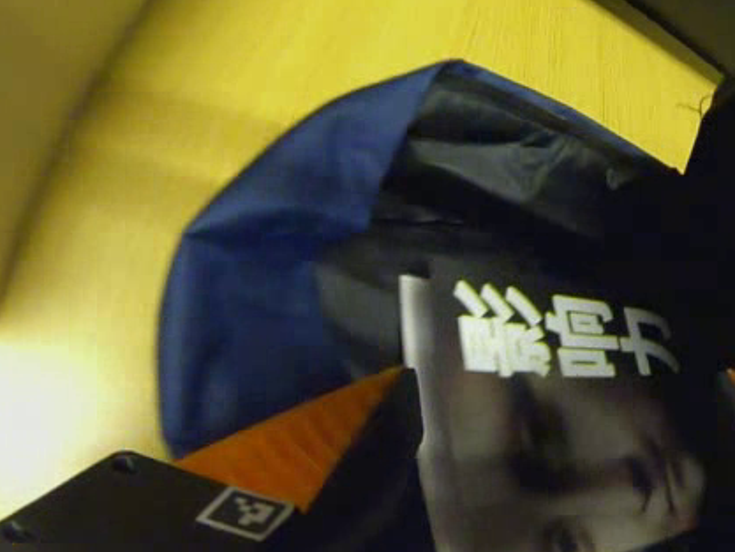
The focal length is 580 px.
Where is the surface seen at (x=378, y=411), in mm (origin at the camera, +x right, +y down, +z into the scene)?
(1, 39, 142)

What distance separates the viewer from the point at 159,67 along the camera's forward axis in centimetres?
29.5

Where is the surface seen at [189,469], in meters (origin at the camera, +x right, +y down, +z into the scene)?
(-0.041, 0.047, 0.110)

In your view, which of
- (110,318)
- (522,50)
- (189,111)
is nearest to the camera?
(110,318)

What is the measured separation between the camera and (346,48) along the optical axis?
33.9 centimetres

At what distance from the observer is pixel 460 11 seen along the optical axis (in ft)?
1.221

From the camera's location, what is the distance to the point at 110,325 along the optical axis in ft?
0.828

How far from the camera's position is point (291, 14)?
329 mm

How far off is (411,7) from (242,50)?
0.435 ft

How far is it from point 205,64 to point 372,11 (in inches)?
4.98

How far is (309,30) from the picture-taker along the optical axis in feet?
1.088

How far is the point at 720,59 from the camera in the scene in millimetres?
449

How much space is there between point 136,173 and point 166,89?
0.059m

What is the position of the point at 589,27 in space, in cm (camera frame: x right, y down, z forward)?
(19.0, -25.0, 42.6)

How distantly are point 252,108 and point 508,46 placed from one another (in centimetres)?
20.6

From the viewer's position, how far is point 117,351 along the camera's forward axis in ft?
0.812

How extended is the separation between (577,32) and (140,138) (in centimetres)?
36.9

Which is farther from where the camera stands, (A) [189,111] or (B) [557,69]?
(B) [557,69]

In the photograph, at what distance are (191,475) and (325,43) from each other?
0.313 m

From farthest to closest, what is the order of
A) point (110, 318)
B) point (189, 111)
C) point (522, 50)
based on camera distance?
point (522, 50) → point (189, 111) → point (110, 318)

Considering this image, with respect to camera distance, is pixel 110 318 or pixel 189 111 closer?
pixel 110 318

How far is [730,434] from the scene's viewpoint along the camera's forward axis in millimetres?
113
